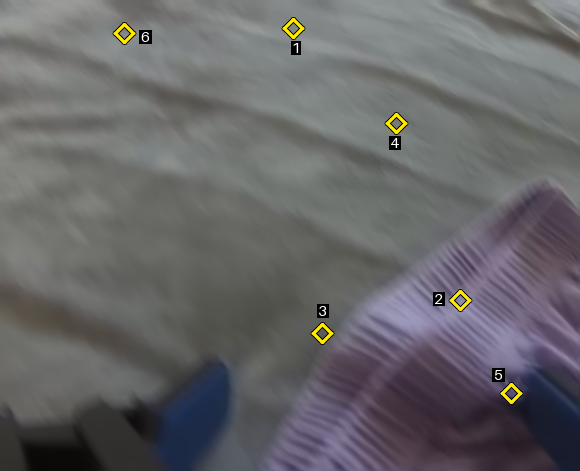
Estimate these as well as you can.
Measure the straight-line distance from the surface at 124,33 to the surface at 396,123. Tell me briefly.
The distance is about 6 in.
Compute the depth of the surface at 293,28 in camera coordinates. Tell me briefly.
It's 12 in away.
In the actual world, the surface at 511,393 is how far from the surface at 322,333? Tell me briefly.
The distance is about 2 in.
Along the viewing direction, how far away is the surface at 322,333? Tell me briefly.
Somewhere near 7 in.
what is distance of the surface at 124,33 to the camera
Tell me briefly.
11 in.
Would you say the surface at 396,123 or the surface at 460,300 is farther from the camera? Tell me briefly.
The surface at 396,123 is the more distant one.
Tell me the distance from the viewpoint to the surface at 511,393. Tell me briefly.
The camera is 6 in from the surface at 511,393.
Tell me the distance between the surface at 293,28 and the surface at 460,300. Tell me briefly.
Estimated: 8 in.
